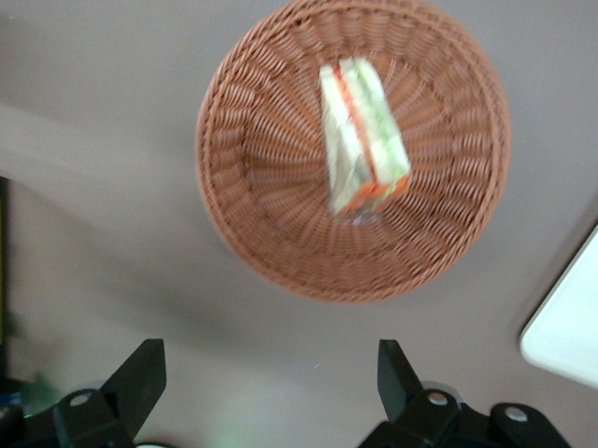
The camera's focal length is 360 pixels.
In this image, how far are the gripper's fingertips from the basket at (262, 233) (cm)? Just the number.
24.7
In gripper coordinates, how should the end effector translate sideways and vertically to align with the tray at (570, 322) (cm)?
right: 33.1, down: 10.1
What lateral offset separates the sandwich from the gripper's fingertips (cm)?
right: 6.2
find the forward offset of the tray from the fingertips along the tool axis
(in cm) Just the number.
24.7
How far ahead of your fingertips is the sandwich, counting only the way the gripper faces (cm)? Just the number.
14.4
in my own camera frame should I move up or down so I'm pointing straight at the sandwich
up
